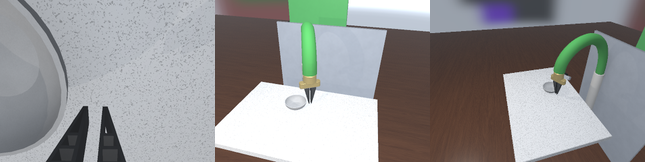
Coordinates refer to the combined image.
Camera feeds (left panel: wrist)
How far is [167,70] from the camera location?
128 mm

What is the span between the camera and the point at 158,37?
0.382 feet

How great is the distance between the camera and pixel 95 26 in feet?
0.378

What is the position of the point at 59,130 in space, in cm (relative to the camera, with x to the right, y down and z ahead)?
(-4.2, 4.3, 16.1)

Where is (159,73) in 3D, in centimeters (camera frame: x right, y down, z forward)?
(3.8, -0.5, 12.9)

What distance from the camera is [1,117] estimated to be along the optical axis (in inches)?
5.43

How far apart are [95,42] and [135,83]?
4.2cm

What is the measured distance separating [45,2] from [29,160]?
0.151 metres

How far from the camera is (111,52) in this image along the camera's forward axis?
4.85 inches

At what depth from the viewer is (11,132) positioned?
0.133 meters

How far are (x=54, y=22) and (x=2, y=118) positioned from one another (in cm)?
8.2

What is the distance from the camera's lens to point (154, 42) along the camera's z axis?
11.8 centimetres

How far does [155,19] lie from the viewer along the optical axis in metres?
0.111

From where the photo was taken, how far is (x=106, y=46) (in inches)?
4.77

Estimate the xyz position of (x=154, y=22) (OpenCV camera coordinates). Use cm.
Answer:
(2.9, -3.6, 11.2)
